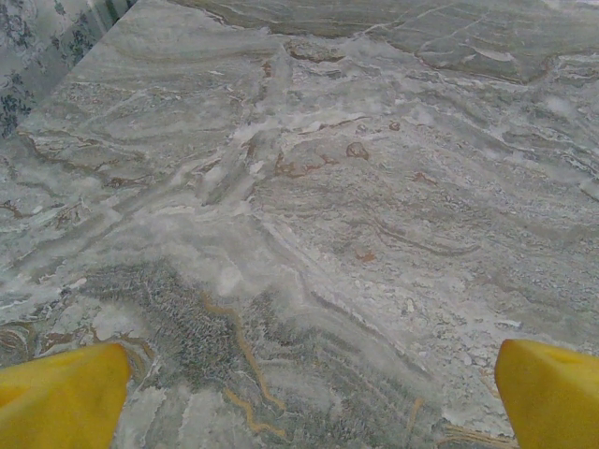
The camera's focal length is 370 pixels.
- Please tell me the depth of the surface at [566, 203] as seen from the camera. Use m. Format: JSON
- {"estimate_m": 0.192}
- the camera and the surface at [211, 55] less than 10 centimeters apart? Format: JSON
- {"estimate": false}
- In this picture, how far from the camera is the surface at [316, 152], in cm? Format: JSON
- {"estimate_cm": 22.6}
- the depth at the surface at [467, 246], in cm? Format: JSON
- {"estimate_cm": 17.9}
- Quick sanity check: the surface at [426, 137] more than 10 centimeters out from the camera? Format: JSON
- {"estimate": true}
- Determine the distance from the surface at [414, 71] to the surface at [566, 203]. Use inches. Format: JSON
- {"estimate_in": 5.7}
